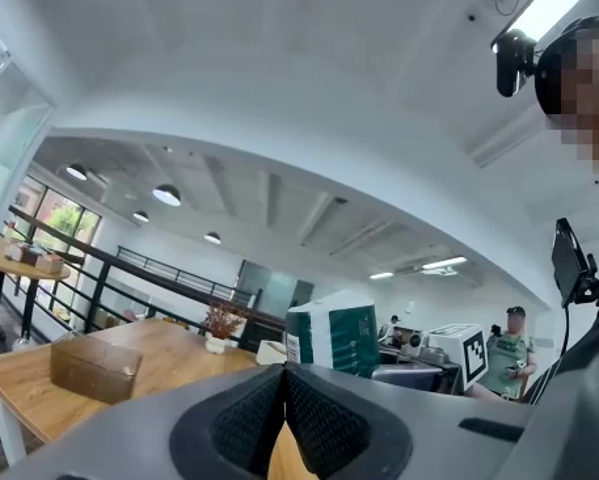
- From where this photo was taken, how far away is the surface at 391,232? Tell me briefly.
- The surface at 391,232 has a depth from the camera of 5.84m.
- Let me know the depth of the surface at 193,274. Tell me briefly.
- Seen from the camera, the surface at 193,274 lies at a depth of 7.63m.
- dist the surface at 193,274 to the surface at 391,232? Tell me briefly.
- The surface at 391,232 lies at a distance from the surface at 193,274 of about 7.71m.
- I need the actual distance from the surface at 257,200 to the surface at 316,256, not the on-screen one. Tell me briefly.
- The distance of the surface at 257,200 from the surface at 316,256 is about 3.72m.
- The surface at 316,256 is how far from the camera? Tell me briefly.
- The depth of the surface at 316,256 is 8.86m.
